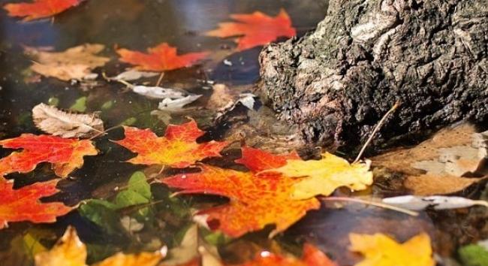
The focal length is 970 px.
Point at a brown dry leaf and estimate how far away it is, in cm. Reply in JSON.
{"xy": [68, 61], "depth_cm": 84.0}
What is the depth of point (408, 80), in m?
0.666
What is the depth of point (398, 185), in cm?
61.9
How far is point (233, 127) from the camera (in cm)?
70.4
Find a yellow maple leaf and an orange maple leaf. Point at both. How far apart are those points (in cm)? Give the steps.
Yellow maple leaf: at (325, 175), depth ≈ 62.5 cm
Orange maple leaf: at (246, 195), depth ≈ 60.6 cm
Gap in the image plane ≈ 5.2 cm
Depth gap = 62.5 - 60.6 = 1.9 cm
Distance = √(gap in the image plane² + depth gap²) = √(5.2² + 1.9²) = 5.5 cm
